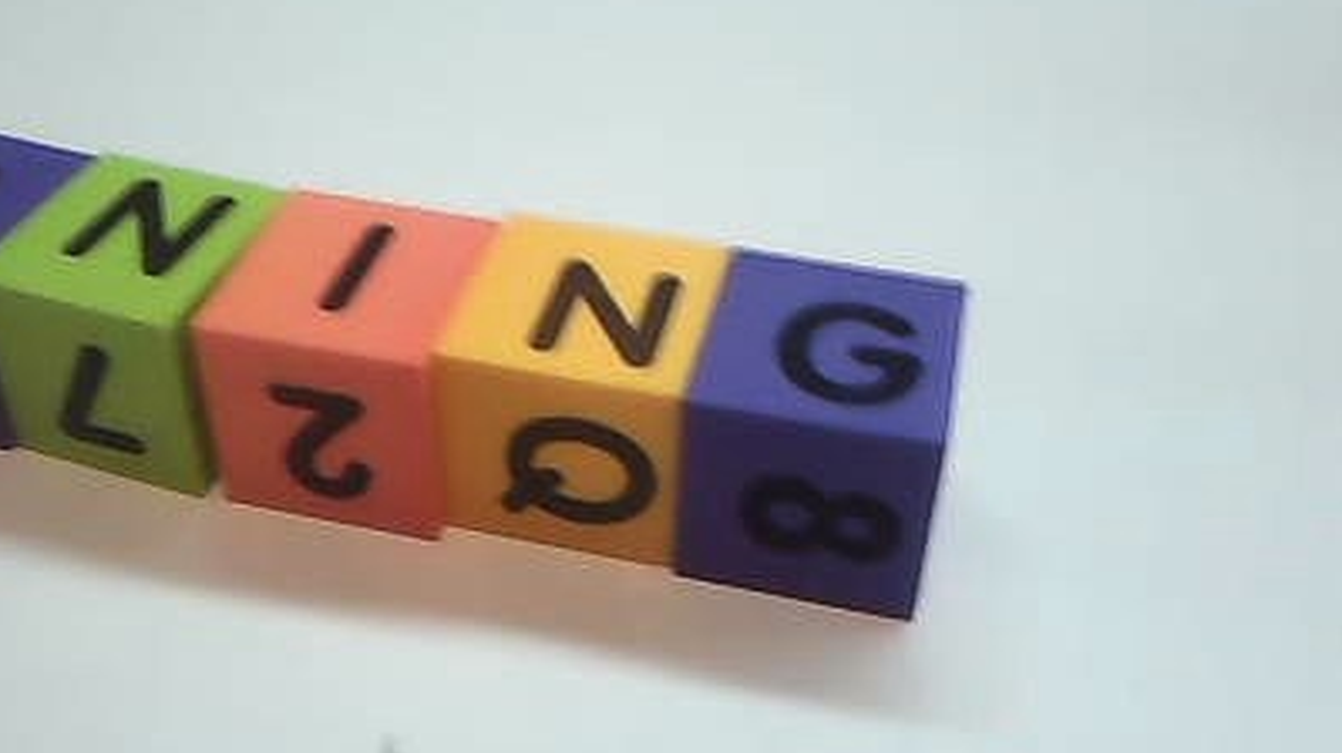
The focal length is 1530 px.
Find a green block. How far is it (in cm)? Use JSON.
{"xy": [89, 290], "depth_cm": 31.8}
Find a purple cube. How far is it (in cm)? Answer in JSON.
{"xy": [829, 368], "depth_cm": 29.9}
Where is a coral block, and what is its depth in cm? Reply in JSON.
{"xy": [321, 327], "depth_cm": 30.8}
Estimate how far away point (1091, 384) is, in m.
0.367
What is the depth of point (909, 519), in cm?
29.6
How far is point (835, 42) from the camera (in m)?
0.497
